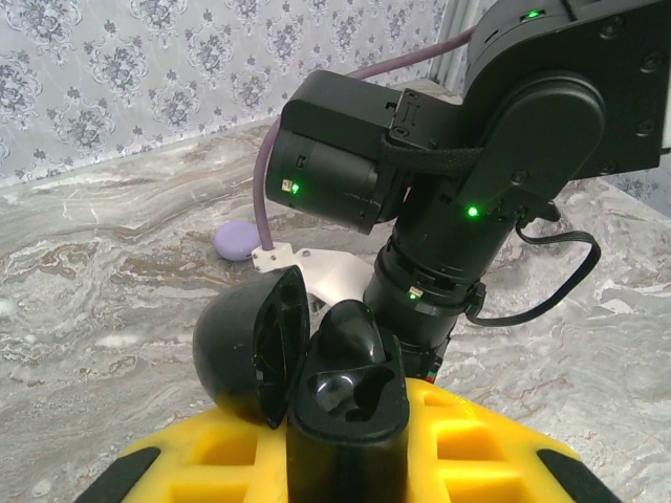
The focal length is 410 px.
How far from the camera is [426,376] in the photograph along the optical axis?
238mm

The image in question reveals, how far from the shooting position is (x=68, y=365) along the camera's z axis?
33.4cm

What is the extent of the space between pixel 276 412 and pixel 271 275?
0.093 ft

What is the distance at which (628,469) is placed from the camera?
0.326 metres

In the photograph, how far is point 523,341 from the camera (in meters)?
0.401

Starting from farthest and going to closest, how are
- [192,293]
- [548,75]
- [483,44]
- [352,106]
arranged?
1. [192,293]
2. [352,106]
3. [483,44]
4. [548,75]

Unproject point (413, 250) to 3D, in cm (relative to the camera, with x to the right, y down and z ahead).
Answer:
(3.8, -0.1, 21.3)

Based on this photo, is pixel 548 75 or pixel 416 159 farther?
pixel 416 159

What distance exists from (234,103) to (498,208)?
53.6 centimetres

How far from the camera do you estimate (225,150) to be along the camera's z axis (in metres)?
0.565

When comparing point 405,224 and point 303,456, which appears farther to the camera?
point 405,224

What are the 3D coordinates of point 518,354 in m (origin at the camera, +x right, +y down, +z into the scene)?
(0.169, 0.098, 0.390)

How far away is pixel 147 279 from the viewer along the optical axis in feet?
1.318

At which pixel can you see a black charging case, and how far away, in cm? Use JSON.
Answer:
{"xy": [346, 403], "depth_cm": 7.4}

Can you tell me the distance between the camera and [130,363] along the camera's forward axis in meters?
0.342

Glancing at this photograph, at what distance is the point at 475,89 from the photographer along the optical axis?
14.9cm

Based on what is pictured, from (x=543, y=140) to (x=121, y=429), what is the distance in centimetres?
33.3

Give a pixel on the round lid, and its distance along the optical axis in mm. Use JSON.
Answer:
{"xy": [252, 351], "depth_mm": 63}

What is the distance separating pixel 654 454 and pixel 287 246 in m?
0.346
